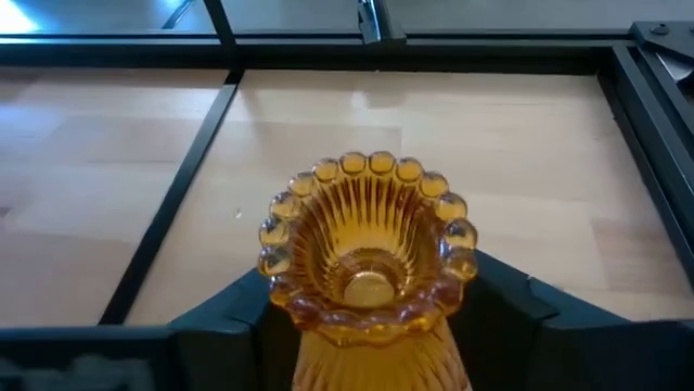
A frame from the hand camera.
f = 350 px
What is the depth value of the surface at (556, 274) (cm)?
14.8 cm
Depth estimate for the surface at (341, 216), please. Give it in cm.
8.8 cm
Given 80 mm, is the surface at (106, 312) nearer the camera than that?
no
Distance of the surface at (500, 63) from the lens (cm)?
22.6 cm
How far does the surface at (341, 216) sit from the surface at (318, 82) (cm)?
17.5 cm
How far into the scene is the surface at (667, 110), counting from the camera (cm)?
17.9 cm
